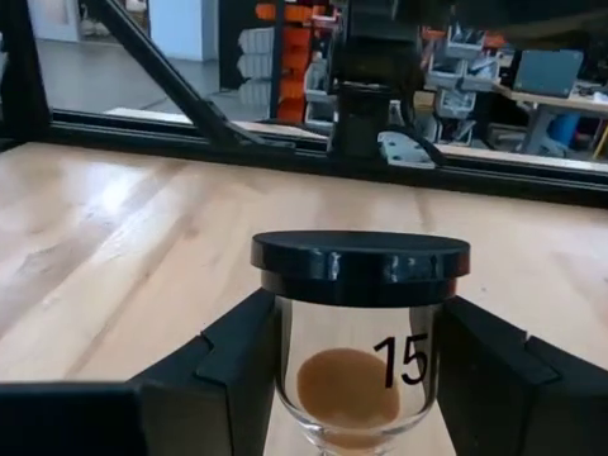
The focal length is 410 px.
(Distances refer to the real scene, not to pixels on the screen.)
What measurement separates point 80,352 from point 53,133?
0.351m

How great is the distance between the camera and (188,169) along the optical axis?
0.426 meters

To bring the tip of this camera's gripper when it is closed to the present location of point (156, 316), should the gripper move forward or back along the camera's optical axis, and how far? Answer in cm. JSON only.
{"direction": "forward", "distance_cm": 11.2}

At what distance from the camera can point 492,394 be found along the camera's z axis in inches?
2.68

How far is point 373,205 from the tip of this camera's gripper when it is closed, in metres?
0.283

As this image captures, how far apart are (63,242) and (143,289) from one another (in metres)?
0.084

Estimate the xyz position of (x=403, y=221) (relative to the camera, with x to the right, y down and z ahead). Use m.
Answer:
(0.087, -0.006, 0.357)

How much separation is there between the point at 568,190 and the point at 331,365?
44.3cm

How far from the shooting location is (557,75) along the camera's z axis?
70.10 inches

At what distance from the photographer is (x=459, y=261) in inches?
3.23

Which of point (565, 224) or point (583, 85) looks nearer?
point (565, 224)

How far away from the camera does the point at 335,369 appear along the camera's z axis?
0.268 feet

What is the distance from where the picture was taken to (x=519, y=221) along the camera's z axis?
0.381 metres

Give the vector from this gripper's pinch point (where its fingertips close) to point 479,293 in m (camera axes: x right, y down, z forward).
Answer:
(0.104, 0.024, 0.159)

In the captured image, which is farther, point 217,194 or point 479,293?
point 217,194

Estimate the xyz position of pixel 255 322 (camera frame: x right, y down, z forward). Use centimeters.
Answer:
(-0.9, 1.8, 8.0)

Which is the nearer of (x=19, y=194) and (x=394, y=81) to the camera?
(x=19, y=194)

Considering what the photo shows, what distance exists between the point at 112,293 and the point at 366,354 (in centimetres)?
19.8

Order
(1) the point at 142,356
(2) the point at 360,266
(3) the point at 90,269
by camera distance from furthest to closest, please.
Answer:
(3) the point at 90,269, (1) the point at 142,356, (2) the point at 360,266

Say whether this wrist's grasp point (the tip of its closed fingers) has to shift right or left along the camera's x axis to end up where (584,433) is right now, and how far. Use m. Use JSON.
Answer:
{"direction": "right", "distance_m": 0.022}

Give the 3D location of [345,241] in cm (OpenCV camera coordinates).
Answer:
(0.9, 0.3, 9.0)

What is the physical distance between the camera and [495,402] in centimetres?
6.7

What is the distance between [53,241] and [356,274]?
0.270 meters

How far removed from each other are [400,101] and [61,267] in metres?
0.335

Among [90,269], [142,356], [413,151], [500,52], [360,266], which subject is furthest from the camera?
[500,52]

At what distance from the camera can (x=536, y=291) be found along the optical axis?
27.6 cm

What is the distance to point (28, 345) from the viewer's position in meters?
0.195
